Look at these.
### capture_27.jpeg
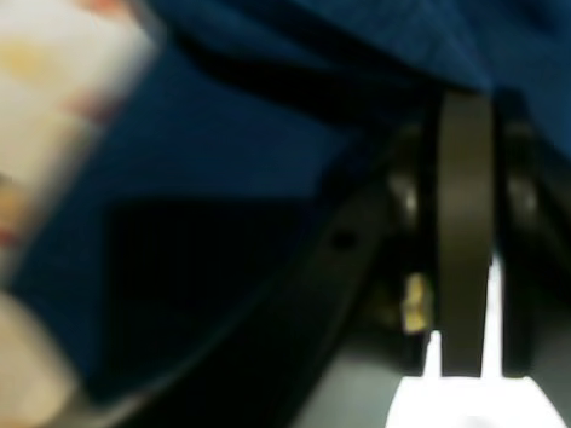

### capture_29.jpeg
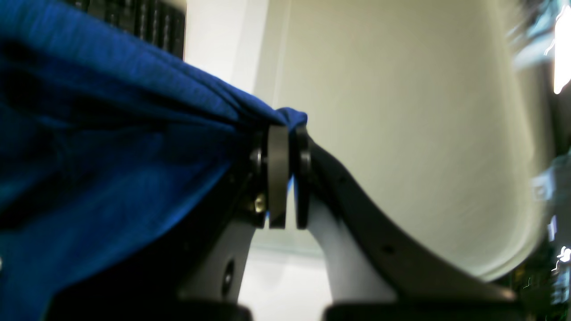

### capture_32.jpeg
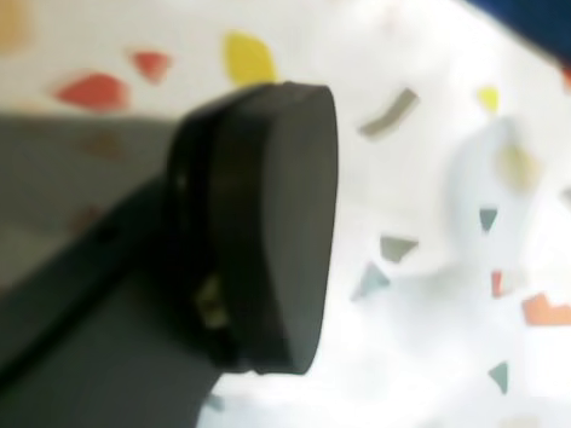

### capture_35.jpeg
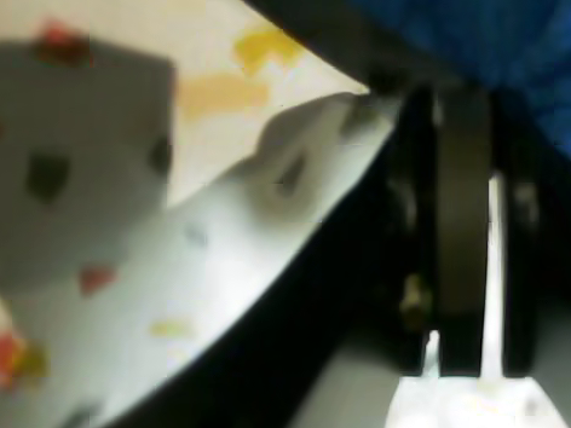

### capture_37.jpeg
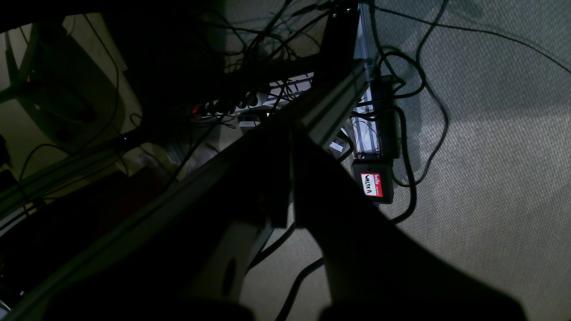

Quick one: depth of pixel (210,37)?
The depth is 26.1 inches.
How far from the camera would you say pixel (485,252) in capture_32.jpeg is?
5.7 inches, roughly.
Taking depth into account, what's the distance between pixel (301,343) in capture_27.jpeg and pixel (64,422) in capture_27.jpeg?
My estimate is 5.0 inches.
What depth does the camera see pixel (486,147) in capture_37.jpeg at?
That's 20.7 inches.
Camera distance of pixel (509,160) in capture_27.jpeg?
3.6 inches or so.
